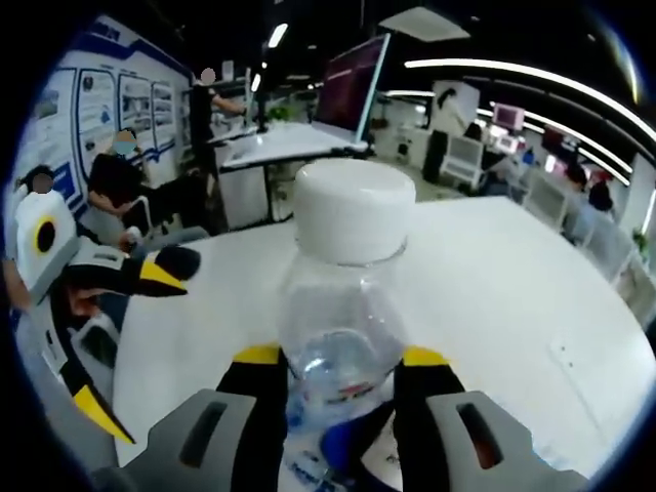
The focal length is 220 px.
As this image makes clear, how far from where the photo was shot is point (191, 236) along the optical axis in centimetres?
76.4

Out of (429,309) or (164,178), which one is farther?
(164,178)

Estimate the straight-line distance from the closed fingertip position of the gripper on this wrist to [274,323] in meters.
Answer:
0.143

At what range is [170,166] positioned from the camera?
8.445 ft

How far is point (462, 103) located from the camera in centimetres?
349.3

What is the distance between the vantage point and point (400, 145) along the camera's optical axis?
4.003 m

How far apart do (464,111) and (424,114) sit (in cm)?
101.1

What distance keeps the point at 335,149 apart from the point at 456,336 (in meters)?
0.348

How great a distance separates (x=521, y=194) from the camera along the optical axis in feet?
5.884

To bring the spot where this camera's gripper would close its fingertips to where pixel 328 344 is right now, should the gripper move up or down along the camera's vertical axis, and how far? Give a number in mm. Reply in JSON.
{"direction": "up", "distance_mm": 23}

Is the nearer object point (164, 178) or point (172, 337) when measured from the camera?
point (172, 337)

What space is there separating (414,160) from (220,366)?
169.05 inches

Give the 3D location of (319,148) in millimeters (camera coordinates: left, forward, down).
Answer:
(34, 360, -184)

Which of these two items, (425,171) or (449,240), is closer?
(449,240)

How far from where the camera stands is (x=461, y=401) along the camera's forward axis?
0.158ft

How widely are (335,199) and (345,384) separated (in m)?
0.070

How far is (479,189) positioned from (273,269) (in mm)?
2705

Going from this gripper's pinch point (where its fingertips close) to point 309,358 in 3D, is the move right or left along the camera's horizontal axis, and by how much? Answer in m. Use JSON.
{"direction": "left", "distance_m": 0.022}

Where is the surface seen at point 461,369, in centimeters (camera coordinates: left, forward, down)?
(-13.8, 18.8, 13.4)

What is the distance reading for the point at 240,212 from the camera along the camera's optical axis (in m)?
1.649

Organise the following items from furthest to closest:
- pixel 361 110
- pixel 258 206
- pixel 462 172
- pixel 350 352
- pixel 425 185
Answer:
pixel 425 185 > pixel 462 172 > pixel 258 206 > pixel 361 110 > pixel 350 352

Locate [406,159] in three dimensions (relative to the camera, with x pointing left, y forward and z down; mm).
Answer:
(-1355, 3932, -1818)

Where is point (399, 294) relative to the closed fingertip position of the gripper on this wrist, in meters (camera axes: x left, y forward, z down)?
(-0.071, 0.155, 0.005)

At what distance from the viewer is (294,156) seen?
343 mm

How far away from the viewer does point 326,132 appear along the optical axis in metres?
0.497

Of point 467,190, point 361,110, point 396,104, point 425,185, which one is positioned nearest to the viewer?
point 361,110

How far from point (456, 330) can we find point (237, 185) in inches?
66.83
